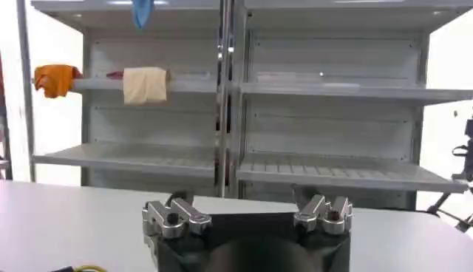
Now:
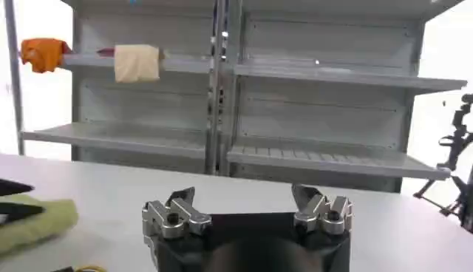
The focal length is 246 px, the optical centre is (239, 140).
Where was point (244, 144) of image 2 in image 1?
[253, 161]
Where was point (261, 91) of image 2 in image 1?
[267, 107]
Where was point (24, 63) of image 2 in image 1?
[36, 89]
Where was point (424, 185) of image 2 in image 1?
[439, 198]
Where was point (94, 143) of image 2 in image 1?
[103, 164]
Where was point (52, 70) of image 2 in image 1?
[64, 95]
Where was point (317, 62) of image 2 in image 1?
[322, 74]
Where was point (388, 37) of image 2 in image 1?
[392, 49]
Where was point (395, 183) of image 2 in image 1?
[409, 197]
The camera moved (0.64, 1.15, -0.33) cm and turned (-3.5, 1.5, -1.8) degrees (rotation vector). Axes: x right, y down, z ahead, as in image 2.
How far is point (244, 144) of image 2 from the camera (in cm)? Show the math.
In image 1: (253, 161)
Lens distortion: small
Corrected for the turn = (253, 161) rotated by (3.5, -1.5, 1.8) degrees = (246, 146)
Shift in x = 246 − 244 = 2 px, too small to triangulate
Depth ≈ 122.1 cm
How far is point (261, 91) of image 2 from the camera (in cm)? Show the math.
In image 1: (267, 107)
Lens distortion: small
Corrected for the turn = (267, 107) rotated by (3.5, -1.5, 1.8) degrees = (262, 92)
Shift in x = 262 − 261 = 1 px, too small to triangulate
Depth ≈ 136.6 cm
